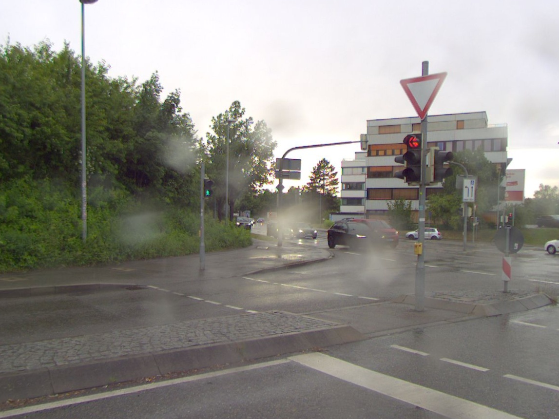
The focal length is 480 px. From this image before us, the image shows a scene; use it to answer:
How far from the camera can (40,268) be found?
12.8 meters

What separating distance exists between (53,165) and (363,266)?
496 inches

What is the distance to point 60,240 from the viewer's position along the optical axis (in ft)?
45.5

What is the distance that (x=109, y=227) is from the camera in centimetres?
1642

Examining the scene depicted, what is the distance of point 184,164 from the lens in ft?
86.0

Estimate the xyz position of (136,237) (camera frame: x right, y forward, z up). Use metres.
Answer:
(-5.18, 17.01, -0.98)

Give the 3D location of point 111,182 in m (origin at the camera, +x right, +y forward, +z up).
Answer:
(-7.50, 20.88, 1.14)

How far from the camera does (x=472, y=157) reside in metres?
61.6

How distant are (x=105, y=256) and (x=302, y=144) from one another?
17181mm

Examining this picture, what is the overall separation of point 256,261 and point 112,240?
4874 mm

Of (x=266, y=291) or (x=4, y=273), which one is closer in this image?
(x=266, y=291)

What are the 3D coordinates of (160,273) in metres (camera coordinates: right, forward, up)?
(-3.30, 12.99, -1.68)

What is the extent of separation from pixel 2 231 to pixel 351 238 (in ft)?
64.5

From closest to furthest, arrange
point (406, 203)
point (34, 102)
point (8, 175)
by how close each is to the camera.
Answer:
point (8, 175) < point (34, 102) < point (406, 203)

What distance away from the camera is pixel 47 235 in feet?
44.0

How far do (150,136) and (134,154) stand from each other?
1.32 m

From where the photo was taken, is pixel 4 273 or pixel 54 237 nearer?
pixel 4 273

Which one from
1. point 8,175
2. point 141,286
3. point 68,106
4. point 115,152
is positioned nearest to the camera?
point 141,286

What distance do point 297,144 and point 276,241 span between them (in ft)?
19.4

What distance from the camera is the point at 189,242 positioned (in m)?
20.2

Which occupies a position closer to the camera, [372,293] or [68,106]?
[372,293]

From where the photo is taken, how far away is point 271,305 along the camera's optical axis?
28.3 feet

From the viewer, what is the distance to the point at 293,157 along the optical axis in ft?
98.2
